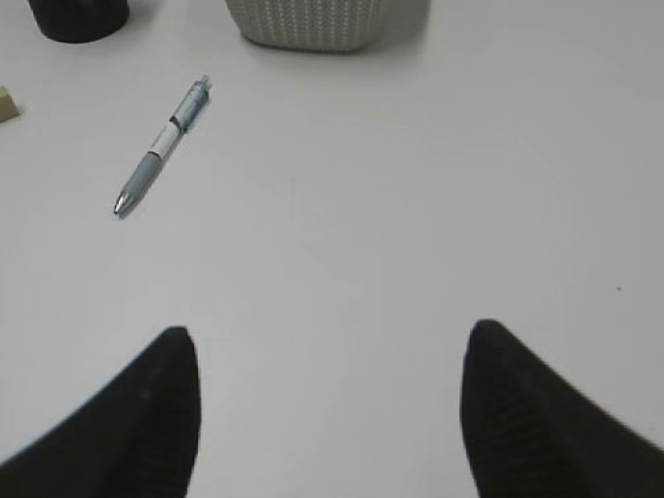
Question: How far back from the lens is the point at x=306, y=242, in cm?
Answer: 41.9 cm

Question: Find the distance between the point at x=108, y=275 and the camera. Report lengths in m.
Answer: 0.404 m

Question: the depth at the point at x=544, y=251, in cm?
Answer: 41.4 cm

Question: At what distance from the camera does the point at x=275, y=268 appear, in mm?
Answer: 406 mm

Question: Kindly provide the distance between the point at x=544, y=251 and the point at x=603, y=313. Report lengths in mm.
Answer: 53 mm

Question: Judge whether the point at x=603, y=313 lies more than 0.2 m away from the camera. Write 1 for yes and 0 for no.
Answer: 1

